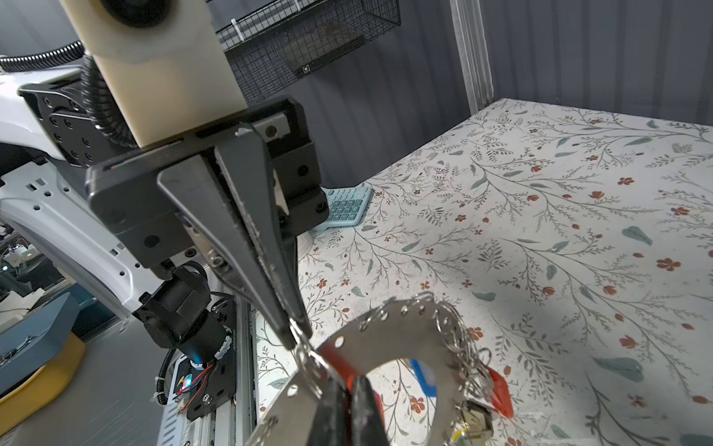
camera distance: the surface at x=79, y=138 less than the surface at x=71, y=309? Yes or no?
Yes
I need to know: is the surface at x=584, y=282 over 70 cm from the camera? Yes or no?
No
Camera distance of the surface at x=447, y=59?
Around 76.8 cm.
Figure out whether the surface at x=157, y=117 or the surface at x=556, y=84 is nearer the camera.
Pretty sure it's the surface at x=157, y=117.
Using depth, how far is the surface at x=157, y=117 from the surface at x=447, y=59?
Around 79.4 cm, point to point.
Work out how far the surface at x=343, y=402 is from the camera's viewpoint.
Depth: 8.0 cm.
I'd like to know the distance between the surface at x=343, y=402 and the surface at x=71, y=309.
roughly 83.8 cm
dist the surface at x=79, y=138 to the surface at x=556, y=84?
Approximately 77.0 cm.
